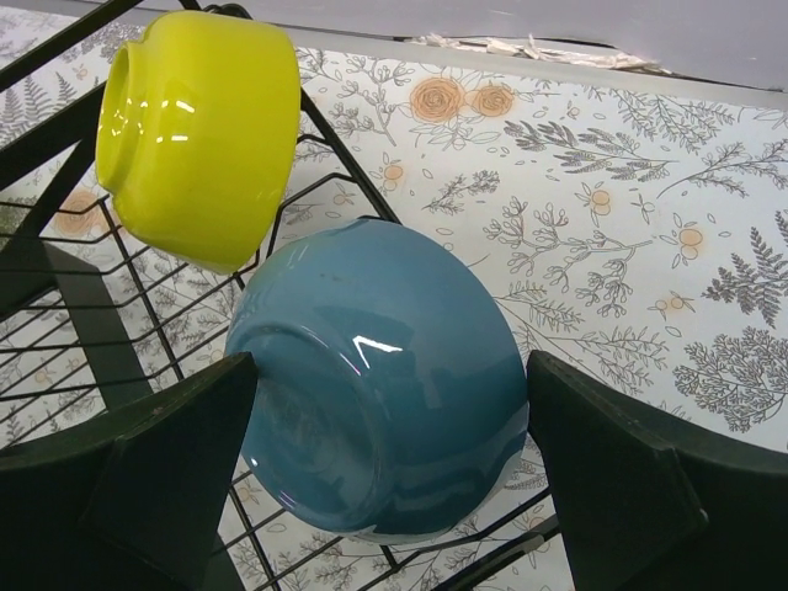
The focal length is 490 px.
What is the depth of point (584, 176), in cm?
31.4
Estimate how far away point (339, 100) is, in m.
0.36
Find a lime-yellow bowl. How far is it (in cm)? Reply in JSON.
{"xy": [197, 129], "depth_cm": 16.7}
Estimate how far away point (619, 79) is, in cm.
33.9
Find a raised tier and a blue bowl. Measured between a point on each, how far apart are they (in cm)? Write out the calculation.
Raised tier: at (74, 308), depth ≈ 27.0 cm
Blue bowl: at (382, 369), depth ≈ 12.7 cm
Gap in the image plane ≈ 17.8 cm
Depth gap = 27.0 - 12.7 = 14.3 cm
Distance = √(gap in the image plane² + depth gap²) = √(17.8² + 14.3²) = 22.8 cm
